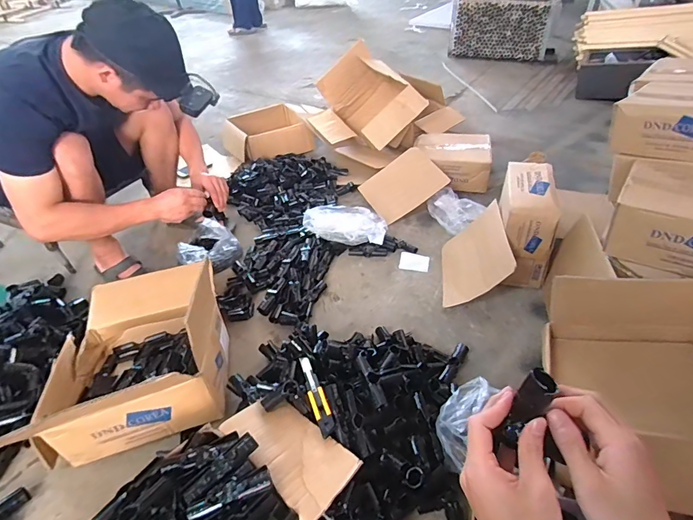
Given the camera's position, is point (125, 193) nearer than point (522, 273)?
No

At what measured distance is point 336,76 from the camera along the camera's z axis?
2.02 m

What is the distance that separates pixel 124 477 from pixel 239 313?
46.4 centimetres

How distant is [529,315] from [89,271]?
144.9 cm

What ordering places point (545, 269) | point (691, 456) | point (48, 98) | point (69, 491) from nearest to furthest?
point (691, 456)
point (69, 491)
point (48, 98)
point (545, 269)

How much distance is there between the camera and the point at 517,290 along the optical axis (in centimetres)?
118.8

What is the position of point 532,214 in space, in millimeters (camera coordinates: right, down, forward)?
(512, -126, 1048)

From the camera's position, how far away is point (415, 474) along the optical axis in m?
0.72

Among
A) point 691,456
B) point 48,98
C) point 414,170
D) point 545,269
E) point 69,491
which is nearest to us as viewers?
point 691,456

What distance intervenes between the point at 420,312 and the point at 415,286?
0.367 ft

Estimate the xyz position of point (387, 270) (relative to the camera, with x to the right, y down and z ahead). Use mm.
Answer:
(142, 34, 1333)

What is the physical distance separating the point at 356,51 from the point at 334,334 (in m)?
1.50

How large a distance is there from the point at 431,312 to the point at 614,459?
0.85 meters

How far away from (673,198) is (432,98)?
145.7 centimetres

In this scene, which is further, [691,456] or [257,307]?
[257,307]

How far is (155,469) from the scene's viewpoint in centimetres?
74.1

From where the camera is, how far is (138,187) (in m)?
1.70

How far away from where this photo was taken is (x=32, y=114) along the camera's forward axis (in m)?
0.98

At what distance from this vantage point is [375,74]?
2.01m

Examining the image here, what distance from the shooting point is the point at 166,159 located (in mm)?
1418

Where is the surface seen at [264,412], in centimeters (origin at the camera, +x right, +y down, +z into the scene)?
(-16.1, 30.6, 82.1)

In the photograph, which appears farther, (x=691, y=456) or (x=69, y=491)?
(x=69, y=491)

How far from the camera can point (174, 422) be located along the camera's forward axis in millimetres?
887
